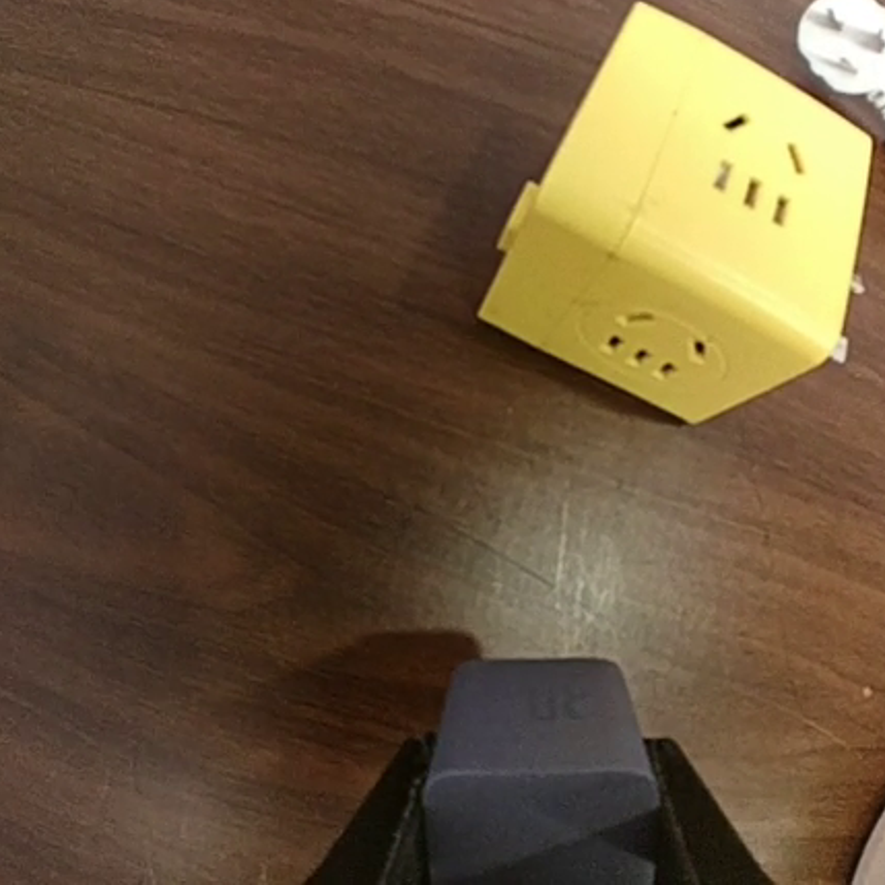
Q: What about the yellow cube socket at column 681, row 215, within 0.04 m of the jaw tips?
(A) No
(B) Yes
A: (A) No
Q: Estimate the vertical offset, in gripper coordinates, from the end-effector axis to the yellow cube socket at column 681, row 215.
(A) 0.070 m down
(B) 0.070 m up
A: (B) 0.070 m up
